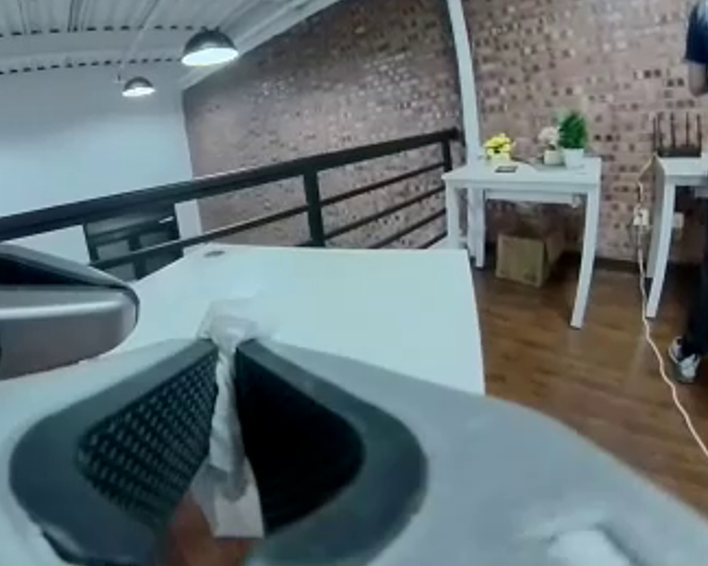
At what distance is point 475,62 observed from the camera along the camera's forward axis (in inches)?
86.26

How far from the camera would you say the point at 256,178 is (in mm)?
1257

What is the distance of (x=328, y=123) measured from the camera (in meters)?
3.214

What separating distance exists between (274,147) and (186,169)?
2.398 meters

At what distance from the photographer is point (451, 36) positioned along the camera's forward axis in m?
2.191

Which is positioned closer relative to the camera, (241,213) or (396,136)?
(396,136)

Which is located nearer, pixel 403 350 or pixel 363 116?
pixel 403 350

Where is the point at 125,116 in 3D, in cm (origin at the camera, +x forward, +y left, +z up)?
(401.3, 364.1, 259.3)

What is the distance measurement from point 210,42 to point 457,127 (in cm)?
208.3

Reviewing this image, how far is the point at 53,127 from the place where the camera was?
10.458 ft

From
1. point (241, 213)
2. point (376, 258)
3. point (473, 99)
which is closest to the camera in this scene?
point (376, 258)

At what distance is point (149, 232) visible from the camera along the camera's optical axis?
5.144 metres

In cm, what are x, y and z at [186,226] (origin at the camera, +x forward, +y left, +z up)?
(563.1, 308.0, 95.3)

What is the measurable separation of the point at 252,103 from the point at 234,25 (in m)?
1.198

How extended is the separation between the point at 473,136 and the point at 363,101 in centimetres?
113.2

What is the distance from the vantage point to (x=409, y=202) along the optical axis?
2181 mm

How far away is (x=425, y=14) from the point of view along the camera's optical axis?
2190mm
